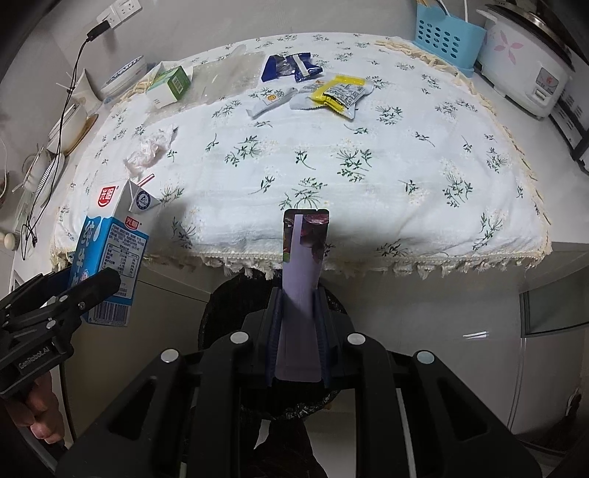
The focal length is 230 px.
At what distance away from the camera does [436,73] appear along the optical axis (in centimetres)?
28.2

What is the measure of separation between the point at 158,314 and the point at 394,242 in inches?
28.47

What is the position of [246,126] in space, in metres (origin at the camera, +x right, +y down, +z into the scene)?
(-0.067, -0.141, 0.253)

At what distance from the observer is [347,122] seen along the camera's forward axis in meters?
0.24

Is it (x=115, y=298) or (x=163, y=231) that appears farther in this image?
(x=163, y=231)

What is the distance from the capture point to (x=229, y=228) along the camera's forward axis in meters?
0.20

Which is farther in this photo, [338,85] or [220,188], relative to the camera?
[338,85]

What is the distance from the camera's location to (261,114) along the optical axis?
0.849 feet

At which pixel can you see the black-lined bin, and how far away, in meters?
(221,313), 0.402 meters

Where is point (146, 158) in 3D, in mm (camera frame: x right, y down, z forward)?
(-224, -119, 260)

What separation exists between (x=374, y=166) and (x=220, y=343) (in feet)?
0.67

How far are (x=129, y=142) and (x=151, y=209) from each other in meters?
0.28

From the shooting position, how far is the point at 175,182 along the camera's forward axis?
0.23 metres

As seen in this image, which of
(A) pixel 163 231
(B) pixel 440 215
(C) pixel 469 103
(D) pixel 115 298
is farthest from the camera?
(C) pixel 469 103

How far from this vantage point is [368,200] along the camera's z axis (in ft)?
0.64

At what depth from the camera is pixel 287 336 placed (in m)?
0.12

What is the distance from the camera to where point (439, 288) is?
0.92 m

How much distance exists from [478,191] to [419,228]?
0.325ft
